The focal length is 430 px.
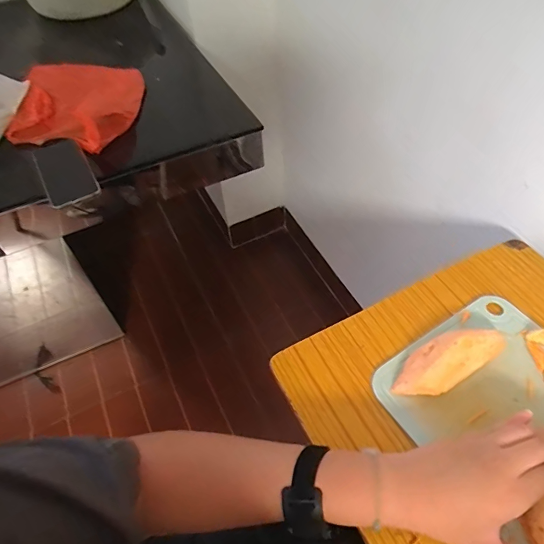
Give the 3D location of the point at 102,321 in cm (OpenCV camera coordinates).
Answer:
(-53.6, 15.8, 137.7)

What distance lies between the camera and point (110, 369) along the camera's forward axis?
54.48 inches

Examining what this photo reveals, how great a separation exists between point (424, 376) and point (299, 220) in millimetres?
1195

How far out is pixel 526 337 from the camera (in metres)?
0.508

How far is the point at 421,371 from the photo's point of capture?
45.7cm

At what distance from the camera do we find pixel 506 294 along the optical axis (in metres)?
0.549

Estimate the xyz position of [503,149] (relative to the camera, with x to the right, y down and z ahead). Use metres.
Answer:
(0.652, -0.345, 1.195)

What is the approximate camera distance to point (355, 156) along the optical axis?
1.484 metres

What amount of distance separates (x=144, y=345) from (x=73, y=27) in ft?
2.907

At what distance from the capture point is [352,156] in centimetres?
148.3

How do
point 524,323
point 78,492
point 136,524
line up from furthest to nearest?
point 524,323, point 136,524, point 78,492

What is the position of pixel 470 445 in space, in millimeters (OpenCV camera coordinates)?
(176, 154, 378)

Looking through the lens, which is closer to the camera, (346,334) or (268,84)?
(346,334)

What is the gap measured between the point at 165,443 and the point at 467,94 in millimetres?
1281

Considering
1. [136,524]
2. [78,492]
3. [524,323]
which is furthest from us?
[524,323]

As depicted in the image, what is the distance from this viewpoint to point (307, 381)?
492 mm

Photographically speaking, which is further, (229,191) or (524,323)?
(229,191)

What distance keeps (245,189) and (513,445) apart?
1203 millimetres

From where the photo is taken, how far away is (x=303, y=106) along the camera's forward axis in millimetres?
1294

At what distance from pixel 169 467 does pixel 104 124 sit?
0.587 m

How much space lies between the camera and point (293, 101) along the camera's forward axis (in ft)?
4.133

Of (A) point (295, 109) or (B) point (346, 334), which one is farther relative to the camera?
(A) point (295, 109)

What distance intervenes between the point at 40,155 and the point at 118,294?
62.4 cm
